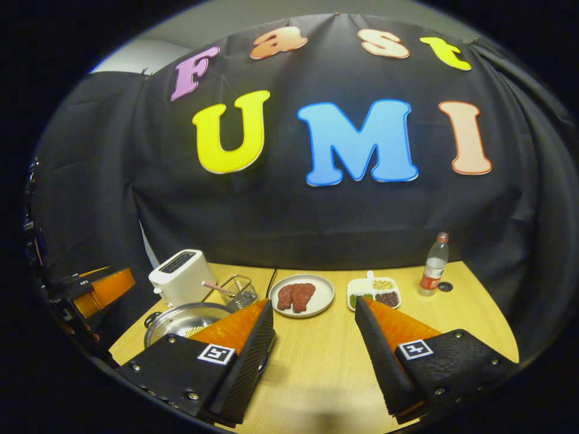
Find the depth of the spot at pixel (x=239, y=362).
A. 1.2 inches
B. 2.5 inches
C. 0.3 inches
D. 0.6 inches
B. 2.5 inches
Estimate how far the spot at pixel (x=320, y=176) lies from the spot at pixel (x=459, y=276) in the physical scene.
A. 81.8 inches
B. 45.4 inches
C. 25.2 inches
C. 25.2 inches
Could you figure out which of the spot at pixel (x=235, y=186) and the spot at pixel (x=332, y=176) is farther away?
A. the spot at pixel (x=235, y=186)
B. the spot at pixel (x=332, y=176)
A. the spot at pixel (x=235, y=186)
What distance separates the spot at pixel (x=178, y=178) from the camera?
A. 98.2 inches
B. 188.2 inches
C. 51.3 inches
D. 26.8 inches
D. 26.8 inches
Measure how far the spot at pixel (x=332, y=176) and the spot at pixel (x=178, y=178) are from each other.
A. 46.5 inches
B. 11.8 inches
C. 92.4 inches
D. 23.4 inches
D. 23.4 inches
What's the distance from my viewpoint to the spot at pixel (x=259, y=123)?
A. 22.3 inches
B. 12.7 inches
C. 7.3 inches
A. 22.3 inches
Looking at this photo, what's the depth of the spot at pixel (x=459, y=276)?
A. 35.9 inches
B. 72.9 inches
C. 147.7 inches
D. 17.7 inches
D. 17.7 inches
